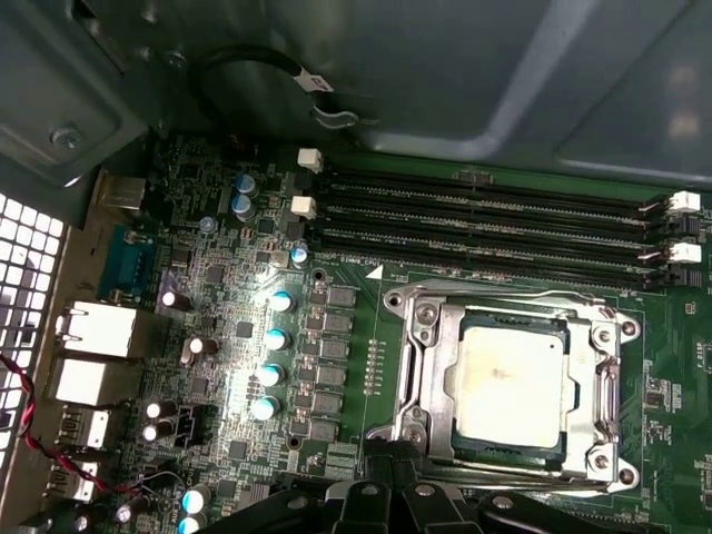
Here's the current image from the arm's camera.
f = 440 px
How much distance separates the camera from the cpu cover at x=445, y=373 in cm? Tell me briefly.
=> I'd estimate 16.7 centimetres.
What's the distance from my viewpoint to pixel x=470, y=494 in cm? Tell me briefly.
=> The camera is 16.3 centimetres from pixel x=470, y=494.
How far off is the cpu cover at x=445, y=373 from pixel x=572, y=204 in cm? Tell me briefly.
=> It comes to 8.9 centimetres.
